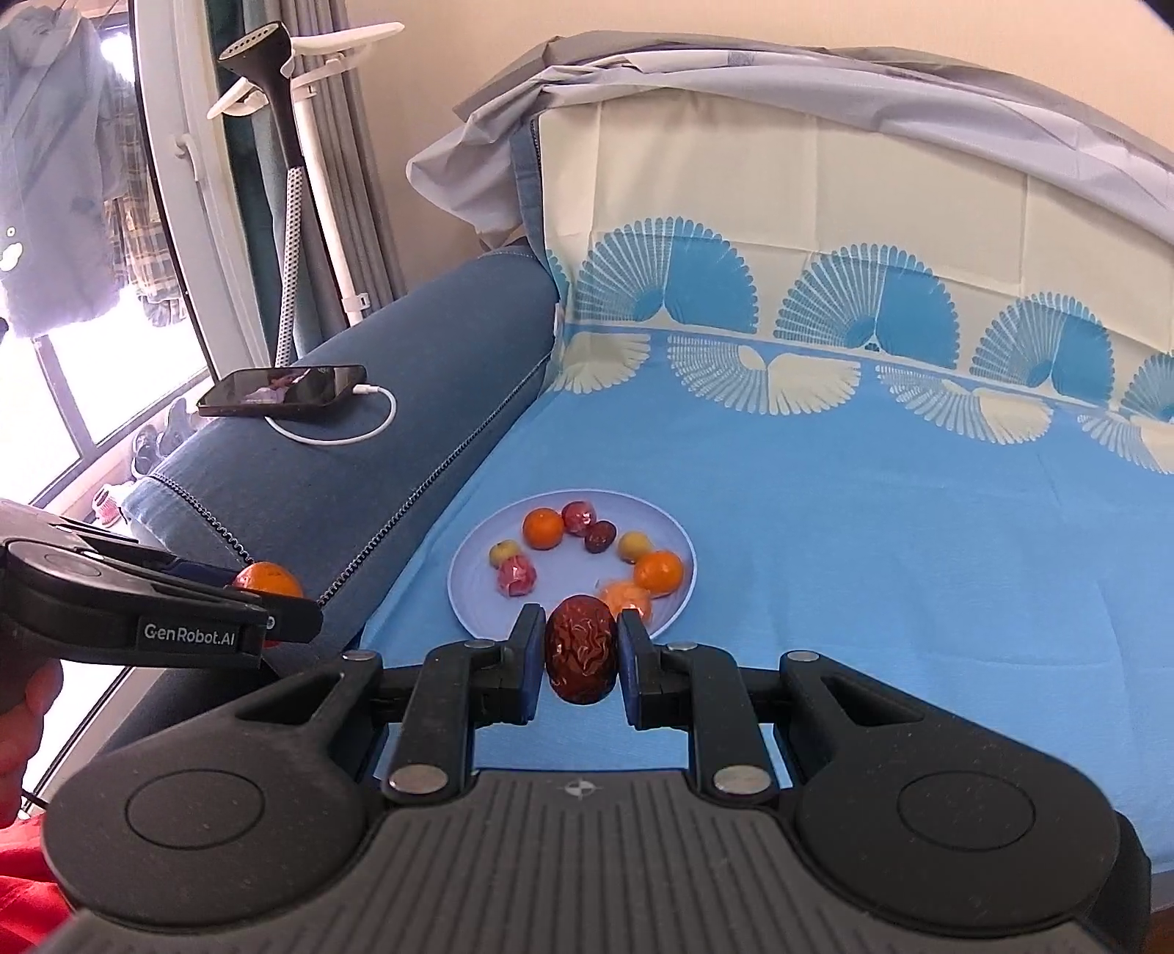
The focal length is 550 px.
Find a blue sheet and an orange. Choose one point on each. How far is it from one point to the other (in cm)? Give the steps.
Blue sheet: pixel (984, 574), depth ≈ 39.6 cm
Orange: pixel (658, 571), depth ≈ 42.1 cm
Difference in the image plane ≈ 30.4 cm
Depth difference = 42.1 − 39.6 = 2.5 cm
Distance = √(difference in the image plane² + depth difference²) = √(30.4² + 2.5²) = 30.5 cm
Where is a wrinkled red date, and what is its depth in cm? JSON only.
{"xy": [580, 630], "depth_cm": 12.4}
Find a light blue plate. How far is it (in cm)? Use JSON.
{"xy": [569, 571], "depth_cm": 46.8}
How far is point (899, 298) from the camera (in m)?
0.642
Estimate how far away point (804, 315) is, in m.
0.703
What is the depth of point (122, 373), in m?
1.699
